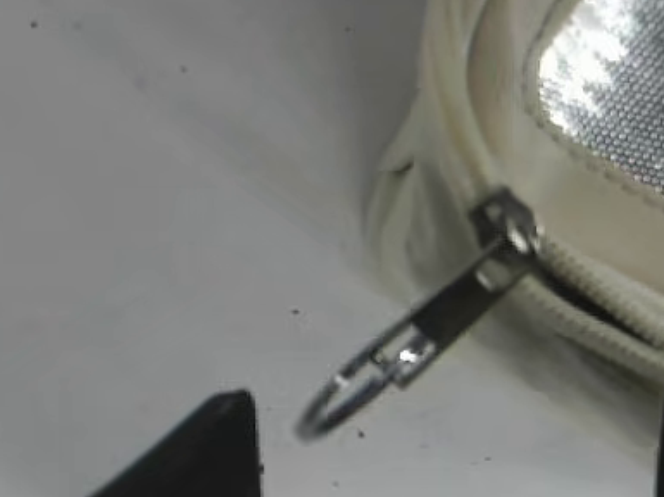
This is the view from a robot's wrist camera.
Q: What is the full left/right, up/down, forward/back move of the jaws toward the slider located at [502, 228] in centimeters? Round it.
A: Right by 1 cm, then up by 3 cm, then forward by 1 cm.
Q: The zipper located at [626, 325]: nearer than 7 cm to the end effector's fingertips? (yes/no)
A: Yes.
